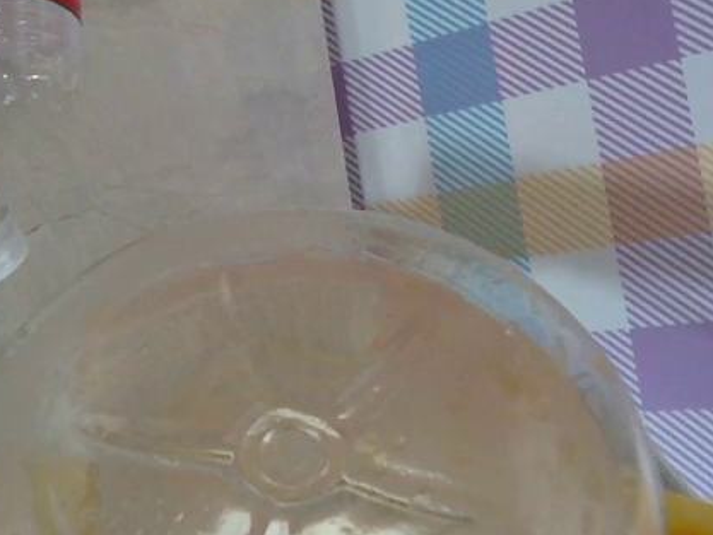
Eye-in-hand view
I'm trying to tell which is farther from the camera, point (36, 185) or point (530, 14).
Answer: point (530, 14)
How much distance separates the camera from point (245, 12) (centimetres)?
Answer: 55.5cm
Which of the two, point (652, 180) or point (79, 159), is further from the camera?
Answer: point (652, 180)
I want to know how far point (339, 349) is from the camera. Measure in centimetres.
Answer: 7.9cm
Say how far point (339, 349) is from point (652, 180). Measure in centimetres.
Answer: 70.3cm
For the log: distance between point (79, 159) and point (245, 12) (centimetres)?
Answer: 26.7cm
